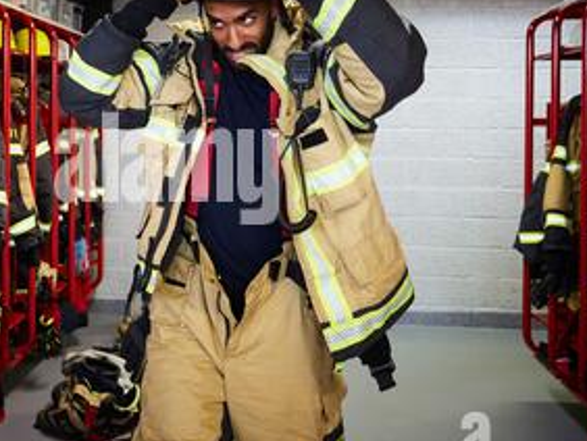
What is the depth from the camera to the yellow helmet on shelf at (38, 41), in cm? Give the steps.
Opposite edges: (15, 42), (50, 42)
Physical size across the view ≈ 19.3 cm
Apparent size = 50 - 15 = 35 px
Focal length ≈ 860 px
Distance from the camera = focal length · physical size / apparent size = 860 · 19.3 / 35 = 474.2 cm
